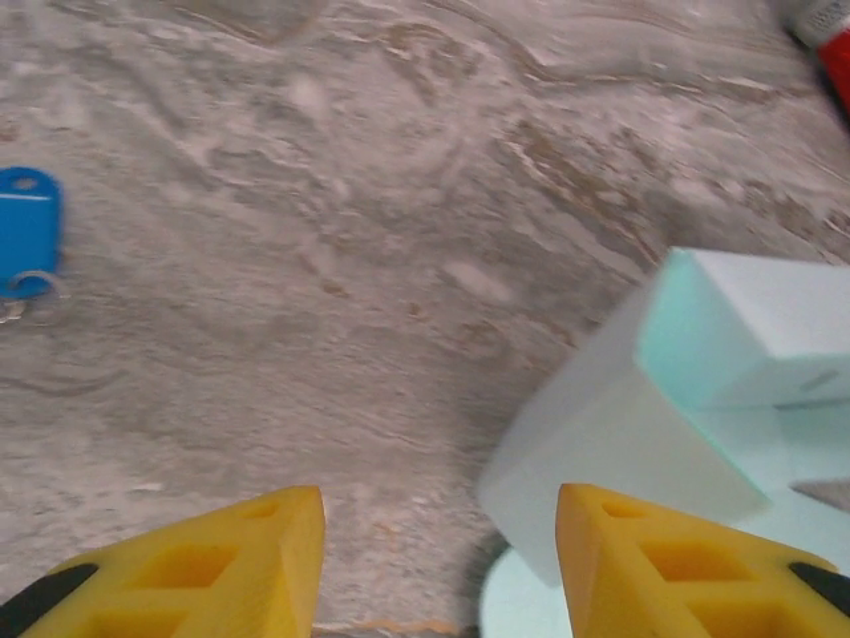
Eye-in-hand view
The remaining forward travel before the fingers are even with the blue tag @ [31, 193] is 4.2 inches.
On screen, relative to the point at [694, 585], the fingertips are higher.
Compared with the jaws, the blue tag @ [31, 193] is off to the left.
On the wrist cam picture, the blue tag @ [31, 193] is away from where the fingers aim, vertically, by 1.4 inches up.
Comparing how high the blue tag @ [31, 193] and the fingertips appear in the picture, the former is higher.
